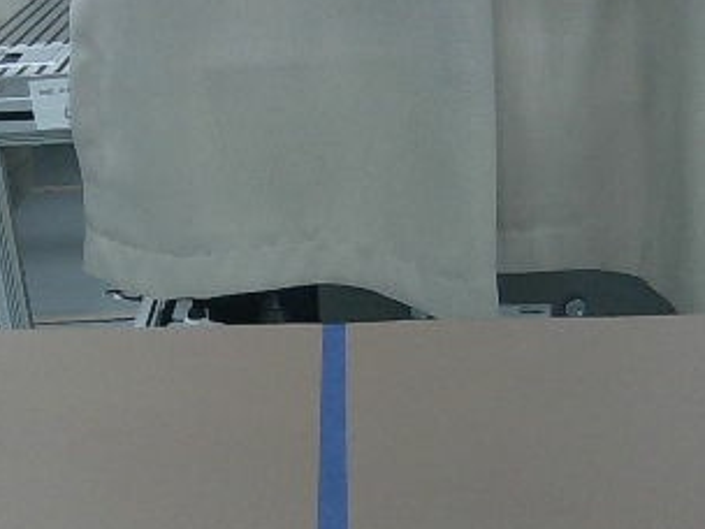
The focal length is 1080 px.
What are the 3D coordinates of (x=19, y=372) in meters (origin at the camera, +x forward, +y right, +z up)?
(0.463, -0.147, -0.048)

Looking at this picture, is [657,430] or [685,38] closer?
[657,430]

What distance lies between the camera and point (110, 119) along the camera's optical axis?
997 millimetres

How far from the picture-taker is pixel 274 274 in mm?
1060

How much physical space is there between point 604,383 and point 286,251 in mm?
649

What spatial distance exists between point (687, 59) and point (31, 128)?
600mm

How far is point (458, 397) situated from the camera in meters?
0.435

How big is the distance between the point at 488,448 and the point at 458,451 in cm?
1.1

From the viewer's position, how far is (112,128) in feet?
3.285

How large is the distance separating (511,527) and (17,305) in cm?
89.0

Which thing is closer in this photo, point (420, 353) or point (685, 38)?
point (420, 353)

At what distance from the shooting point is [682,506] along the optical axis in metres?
0.372

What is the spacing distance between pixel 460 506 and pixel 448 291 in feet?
2.218

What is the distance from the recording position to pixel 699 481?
0.385m

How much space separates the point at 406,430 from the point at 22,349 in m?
0.187

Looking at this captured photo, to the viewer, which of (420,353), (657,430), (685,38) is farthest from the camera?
(685,38)

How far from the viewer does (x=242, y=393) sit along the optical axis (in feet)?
1.452

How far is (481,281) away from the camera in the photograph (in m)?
1.037

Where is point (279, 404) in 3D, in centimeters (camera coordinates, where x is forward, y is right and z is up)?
(43.5, -3.0, -5.7)

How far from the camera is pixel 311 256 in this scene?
1.063 meters

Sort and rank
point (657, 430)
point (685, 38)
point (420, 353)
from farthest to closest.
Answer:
point (685, 38)
point (420, 353)
point (657, 430)

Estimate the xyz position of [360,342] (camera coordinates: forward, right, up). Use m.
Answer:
(0.478, 0.003, -0.034)
